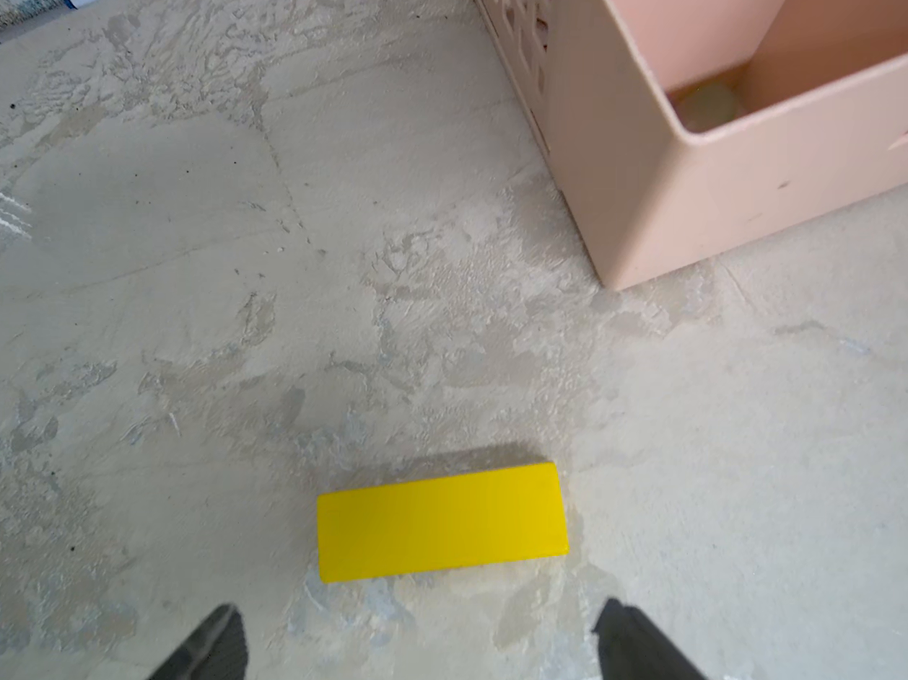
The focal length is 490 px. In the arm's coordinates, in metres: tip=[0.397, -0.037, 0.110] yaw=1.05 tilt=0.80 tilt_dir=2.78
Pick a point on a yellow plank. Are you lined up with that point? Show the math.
Yellow plank: pixel (489, 517)
Spot straight below the gripper: (477, 583)
Error right in the image ≈ 0.006 m
Error up in the image ≈ 0.022 m
Image right, in the arm's axes = (cos(yaw), sin(yaw)) = (cos(1.05), sin(1.05)) = (0.498, 0.867)
Image up, in the arm's axes = (-sin(yaw), cos(yaw)) = (-0.867, 0.498)
Move = error right * image right + error up * image up = 0.006 * (0.498, 0.867) + 0.022 * (-0.867, 0.498) = (-0.016, 0.016) m
Target = tip + move = (0.397, -0.037) + (-0.016, 0.016) = (0.381, -0.021) m
Distance to move = sqrt((-0.016)^2 + 0.016^2) = 0.023 m
Lined up (within 0.02 m)? 0.023 >= 0.02, so no
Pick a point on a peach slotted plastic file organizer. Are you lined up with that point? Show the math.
Peach slotted plastic file organizer: pixel (880, 9)
Spot straight below the gripper: (477, 583)
Error right in the image ≈ 0.125 m
Error up in the image ≈ 0.149 m
Image right, in the arm's axes = (cos(yaw), sin(yaw)) = (cos(1.05), sin(1.05)) = (0.498, 0.867)
Image up, in the arm's axes = (-sin(yaw), cos(yaw)) = (-0.867, 0.498)
Move = error right * image right + error up * image up = 0.125 * (0.498, 0.867) + 0.149 * (-0.867, 0.498) = (-0.067, 0.183) m
Target = tip + move = (0.397, -0.037) + (-0.067, 0.183) = (0.330, 0.146) m
Distance to move = sqrt((-0.067)^2 + 0.183^2) = 0.195 m
Lined up (within 0.02 m)? 0.195 >= 0.02, so no
